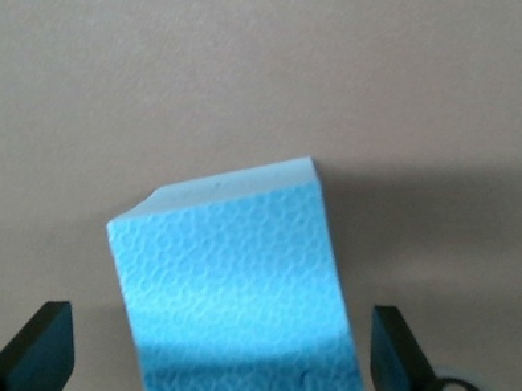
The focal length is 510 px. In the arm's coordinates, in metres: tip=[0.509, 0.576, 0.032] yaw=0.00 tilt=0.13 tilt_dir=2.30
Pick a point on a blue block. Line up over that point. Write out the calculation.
Blue block: pixel (232, 306)
Going straight down, the gripper lands at: (226, 315)
Offset right in the picture ≈ 0.005 m
Offset up in the picture ≈ 0.014 m
Picture right, in the arm's axes = (cos(yaw), sin(yaw)) = (cos(0.00), sin(0.00)) = (1.000, 0.000)
Picture up, in the arm's axes = (-sin(yaw), cos(yaw)) = (0.000, 1.000)
Move = offset right × picture right + offset up × picture up = 0.005 × (1.000, 0.000) + 0.014 × (0.000, 1.000) = (0.005, 0.014) m
Goal = tip + move = (0.509, 0.576) + (0.005, 0.014) = (0.514, 0.590) m
Distance to move = √(0.005² + 0.014²) = 0.015 m
Already lined up (within 0.02 m)? 0.015 < 0.02, so yes
